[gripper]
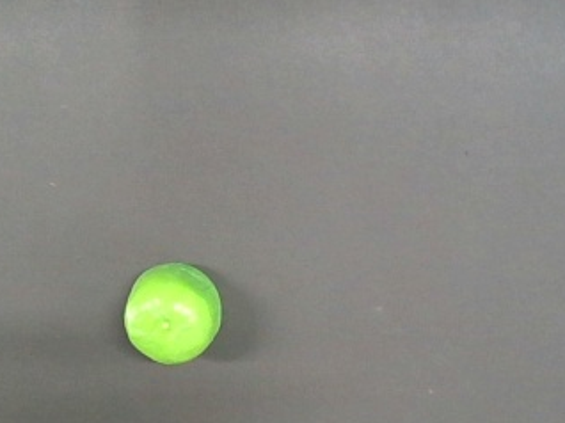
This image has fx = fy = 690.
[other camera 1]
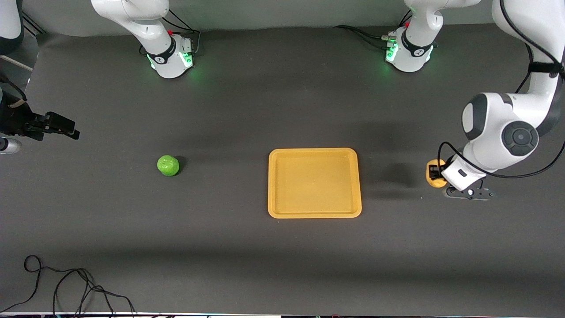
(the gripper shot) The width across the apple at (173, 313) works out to 3.0 inches.
